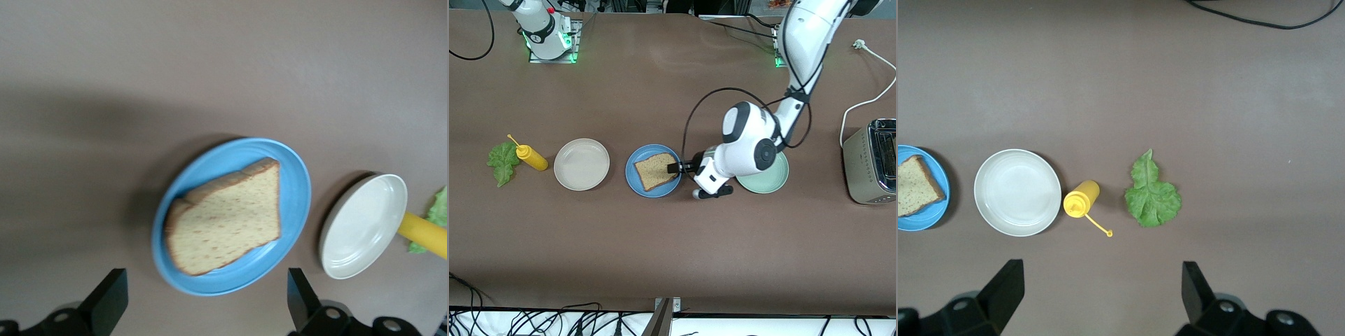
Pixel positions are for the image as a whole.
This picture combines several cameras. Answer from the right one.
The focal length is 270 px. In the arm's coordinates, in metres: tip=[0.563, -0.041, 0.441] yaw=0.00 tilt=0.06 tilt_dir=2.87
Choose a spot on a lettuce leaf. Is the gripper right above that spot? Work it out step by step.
Lettuce leaf: pixel (1153, 195)
Where the gripper would land: (1128, 176)
Gap right in the image ≈ 0.054 m
Gap up in the image ≈ -0.041 m
Image right, in the arm's axes = (cos(yaw), sin(yaw)) = (cos(0.00), sin(0.00)) = (1.000, 0.000)
Image up, in the arm's axes = (-sin(yaw), cos(yaw)) = (0.000, 1.000)
Move = gap right × image right + gap up × image up = 0.054 × (1.000, 0.000) + (-0.041) × (0.000, 1.000) = (0.054, -0.041) m
Target = tip + move = (0.563, -0.041) + (0.054, -0.041) = (0.617, -0.082) m
Distance to move = √(0.054² + (-0.041)²) = 0.068 m
Lined up (within 0.02 m)? 0.068 ≥ 0.02, so no
